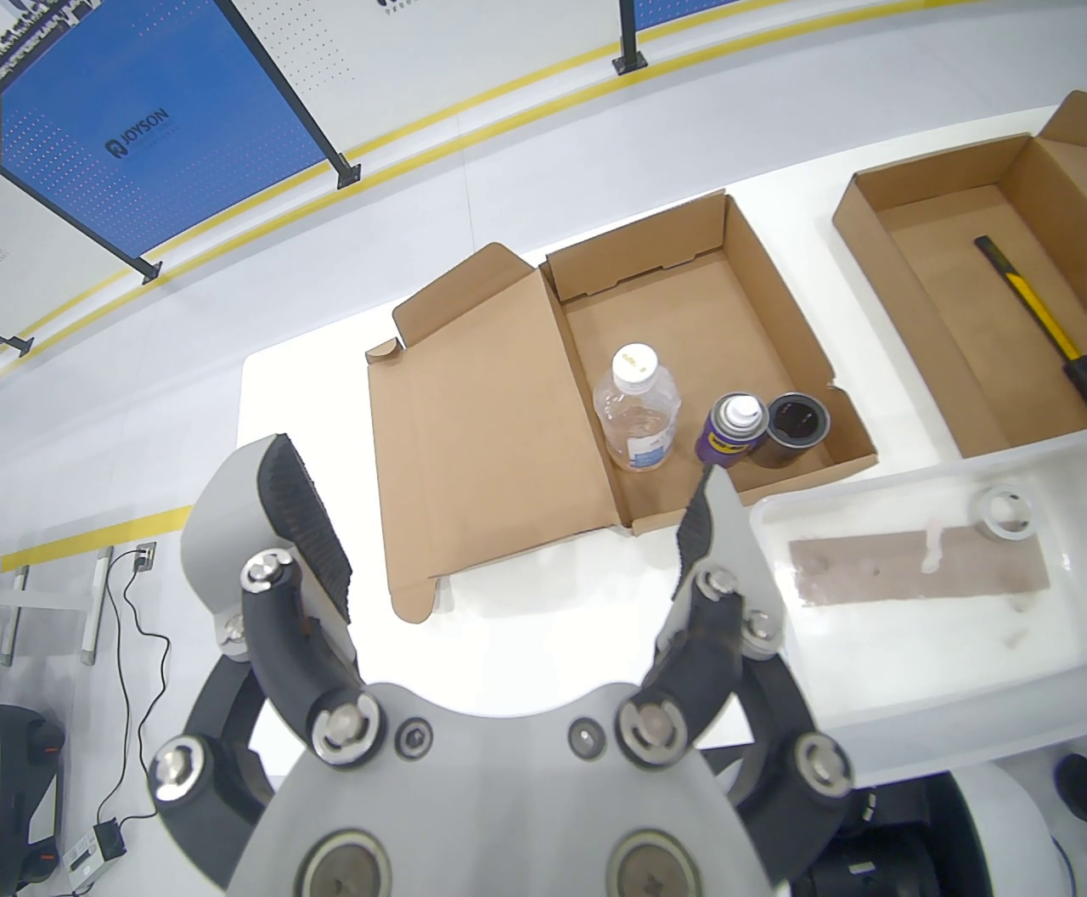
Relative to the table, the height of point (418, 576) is 0.022 metres.
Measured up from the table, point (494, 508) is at 0.040 metres.
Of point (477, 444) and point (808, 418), point (477, 444) is lower.
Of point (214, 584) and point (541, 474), point (541, 474) is lower.
